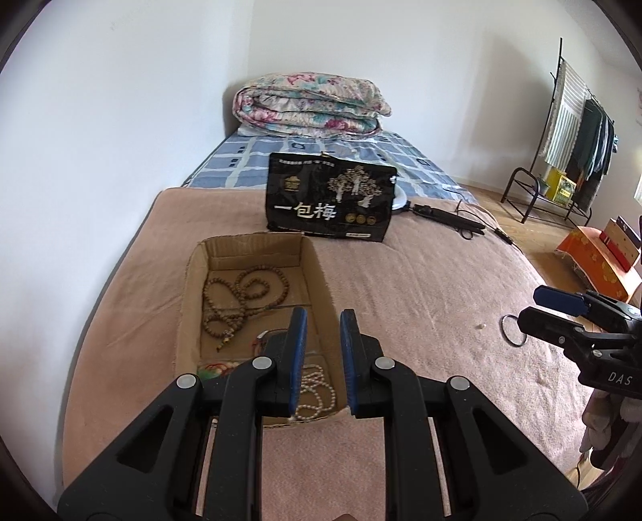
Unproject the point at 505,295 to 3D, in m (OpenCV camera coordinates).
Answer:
(0.375, 0.088, 0.398)

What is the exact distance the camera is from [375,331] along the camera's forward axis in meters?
0.324

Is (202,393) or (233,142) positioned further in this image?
(233,142)

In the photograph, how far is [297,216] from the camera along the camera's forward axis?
17.72 inches

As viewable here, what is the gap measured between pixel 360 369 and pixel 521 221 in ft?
7.129

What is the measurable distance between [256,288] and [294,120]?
937mm

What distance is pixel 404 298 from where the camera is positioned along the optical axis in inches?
14.89

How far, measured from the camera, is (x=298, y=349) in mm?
88

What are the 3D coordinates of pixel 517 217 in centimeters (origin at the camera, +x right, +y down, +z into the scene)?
(162.4, -29.3, 156.4)

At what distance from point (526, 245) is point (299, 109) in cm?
160.9

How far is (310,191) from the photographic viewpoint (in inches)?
17.12

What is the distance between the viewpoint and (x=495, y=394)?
9.61 inches

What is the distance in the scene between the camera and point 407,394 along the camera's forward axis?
6.2 centimetres

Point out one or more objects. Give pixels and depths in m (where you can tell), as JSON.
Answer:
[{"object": "pearl strand", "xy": [317, 392]}, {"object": "cardboard box", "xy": [192, 280], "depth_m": 0.295}]

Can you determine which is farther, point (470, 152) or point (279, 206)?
point (470, 152)

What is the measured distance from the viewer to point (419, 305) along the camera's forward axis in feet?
1.208

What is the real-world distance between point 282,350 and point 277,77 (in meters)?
1.160

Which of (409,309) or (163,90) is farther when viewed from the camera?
(163,90)
